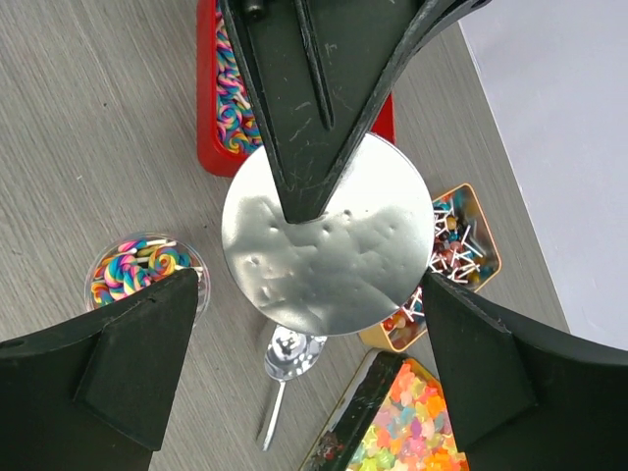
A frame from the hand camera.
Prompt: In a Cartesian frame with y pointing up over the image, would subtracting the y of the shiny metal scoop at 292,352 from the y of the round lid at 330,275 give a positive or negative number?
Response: positive

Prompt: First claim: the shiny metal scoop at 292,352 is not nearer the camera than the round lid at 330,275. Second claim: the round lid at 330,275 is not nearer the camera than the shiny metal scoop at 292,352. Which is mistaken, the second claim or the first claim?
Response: the second claim

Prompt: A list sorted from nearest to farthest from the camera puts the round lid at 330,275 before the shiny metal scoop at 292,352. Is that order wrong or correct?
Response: correct

